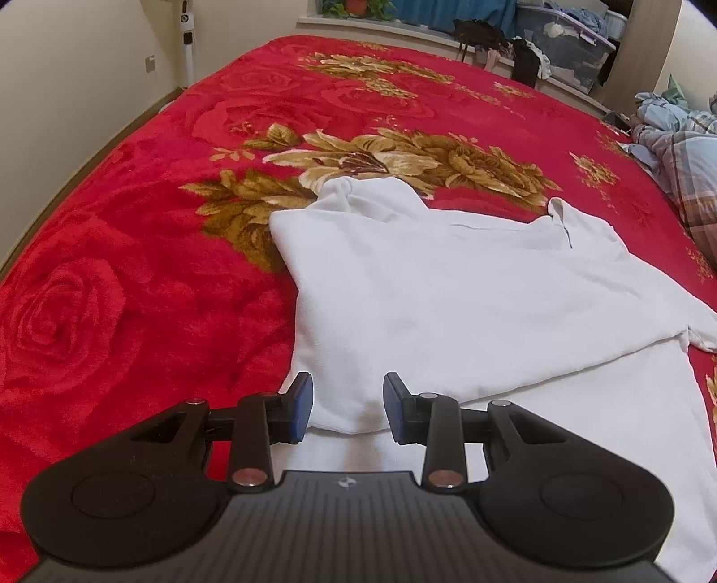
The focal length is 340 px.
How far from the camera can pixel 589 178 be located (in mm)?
555

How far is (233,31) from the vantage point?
4.300 ft

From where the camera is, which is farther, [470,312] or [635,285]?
[635,285]

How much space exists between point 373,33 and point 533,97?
0.972m

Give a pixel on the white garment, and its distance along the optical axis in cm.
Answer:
[448, 305], 23.3 cm

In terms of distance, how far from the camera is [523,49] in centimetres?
135.6

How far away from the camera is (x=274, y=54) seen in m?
0.752

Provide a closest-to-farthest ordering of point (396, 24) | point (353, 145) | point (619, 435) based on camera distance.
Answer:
point (619, 435), point (353, 145), point (396, 24)

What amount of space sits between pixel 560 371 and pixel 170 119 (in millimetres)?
612

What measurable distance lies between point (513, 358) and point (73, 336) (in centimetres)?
32.4

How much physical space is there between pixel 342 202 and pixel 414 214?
0.241 ft

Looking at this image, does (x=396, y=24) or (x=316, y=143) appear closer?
(x=316, y=143)

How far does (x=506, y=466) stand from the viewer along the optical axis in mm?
60

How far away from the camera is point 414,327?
215 mm

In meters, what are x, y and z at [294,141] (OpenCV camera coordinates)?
(-0.075, -0.209, 0.402)

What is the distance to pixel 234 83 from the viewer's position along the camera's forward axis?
21.75 inches

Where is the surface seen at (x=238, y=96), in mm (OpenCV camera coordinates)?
(-205, -369, 500)

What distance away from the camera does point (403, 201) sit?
12.06 inches

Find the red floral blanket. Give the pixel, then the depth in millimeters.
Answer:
[112,269], 230 millimeters
